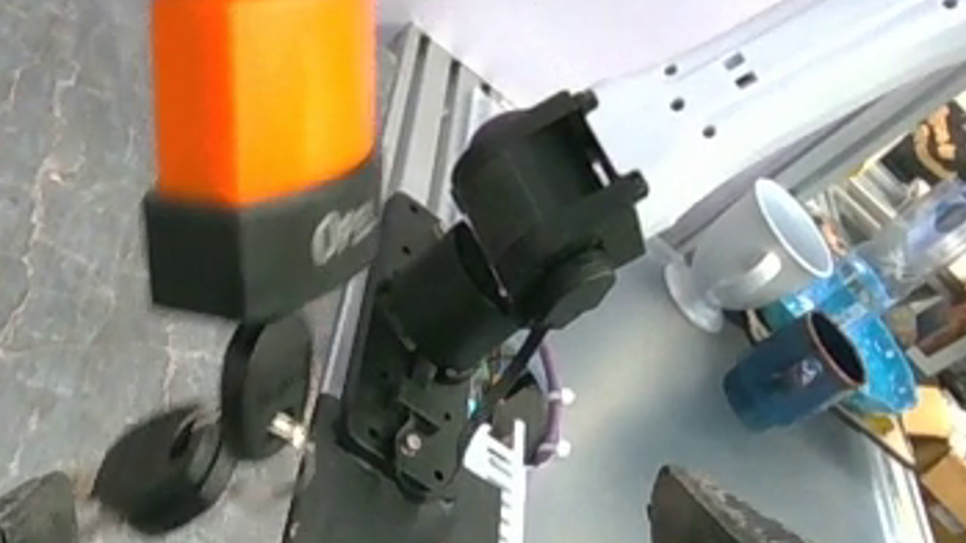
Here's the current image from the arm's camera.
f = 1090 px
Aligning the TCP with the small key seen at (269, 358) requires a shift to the left.
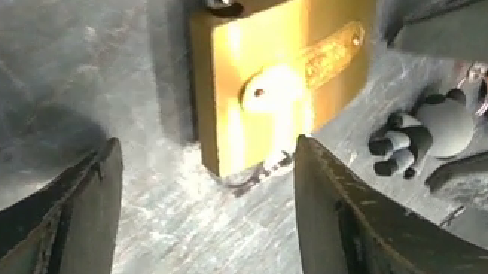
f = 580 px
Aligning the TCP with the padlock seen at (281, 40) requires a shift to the right.
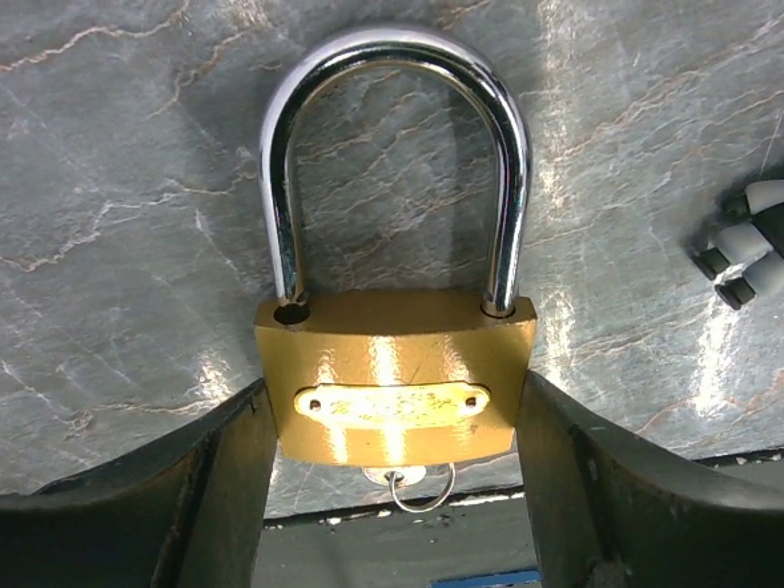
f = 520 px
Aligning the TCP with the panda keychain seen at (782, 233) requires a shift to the right.
